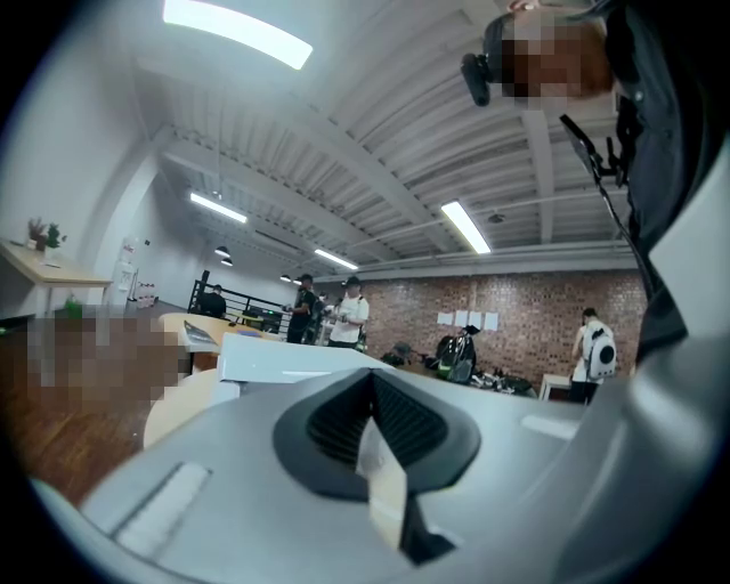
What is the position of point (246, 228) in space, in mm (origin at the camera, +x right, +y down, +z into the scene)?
(-3037, -1444, 3824)

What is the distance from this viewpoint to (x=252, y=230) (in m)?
3.801

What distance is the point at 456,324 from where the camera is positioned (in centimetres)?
277.7

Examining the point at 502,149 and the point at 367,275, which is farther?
the point at 367,275

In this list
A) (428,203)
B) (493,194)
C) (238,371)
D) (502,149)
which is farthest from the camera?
(428,203)

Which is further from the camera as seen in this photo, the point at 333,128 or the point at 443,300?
the point at 443,300

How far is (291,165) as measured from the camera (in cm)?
196.7

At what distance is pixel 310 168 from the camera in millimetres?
1983

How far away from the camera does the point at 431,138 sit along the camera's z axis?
129.4 centimetres

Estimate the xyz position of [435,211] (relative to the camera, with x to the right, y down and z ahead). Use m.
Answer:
(1.057, -1.089, 2.342)

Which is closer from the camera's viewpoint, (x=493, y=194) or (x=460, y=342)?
(x=460, y=342)

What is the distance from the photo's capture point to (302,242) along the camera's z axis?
4.335 metres

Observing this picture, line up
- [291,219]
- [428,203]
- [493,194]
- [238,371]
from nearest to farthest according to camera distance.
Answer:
[238,371]
[493,194]
[428,203]
[291,219]

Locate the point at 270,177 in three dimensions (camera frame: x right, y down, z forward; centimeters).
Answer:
(-144.7, -166.3, 221.3)

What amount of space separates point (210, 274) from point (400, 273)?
16.419ft

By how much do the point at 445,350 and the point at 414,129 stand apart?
2.020m

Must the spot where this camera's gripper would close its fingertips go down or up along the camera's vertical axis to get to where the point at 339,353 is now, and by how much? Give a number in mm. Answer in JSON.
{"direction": "down", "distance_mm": 161}

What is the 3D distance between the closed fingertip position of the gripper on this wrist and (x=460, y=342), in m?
1.430

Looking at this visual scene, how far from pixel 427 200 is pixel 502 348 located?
8.128 ft

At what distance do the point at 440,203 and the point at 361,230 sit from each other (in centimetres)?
166.9

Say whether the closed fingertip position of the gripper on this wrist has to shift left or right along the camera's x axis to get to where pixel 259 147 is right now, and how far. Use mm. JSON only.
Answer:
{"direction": "left", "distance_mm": 1356}

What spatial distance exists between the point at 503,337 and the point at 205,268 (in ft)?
21.768

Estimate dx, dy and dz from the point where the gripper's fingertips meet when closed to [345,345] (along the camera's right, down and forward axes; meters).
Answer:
(-0.234, 0.662, 1.832)

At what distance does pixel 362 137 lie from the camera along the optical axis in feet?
4.747

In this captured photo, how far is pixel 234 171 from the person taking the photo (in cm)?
189.1

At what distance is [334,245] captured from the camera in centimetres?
439.5

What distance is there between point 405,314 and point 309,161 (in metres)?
3.270
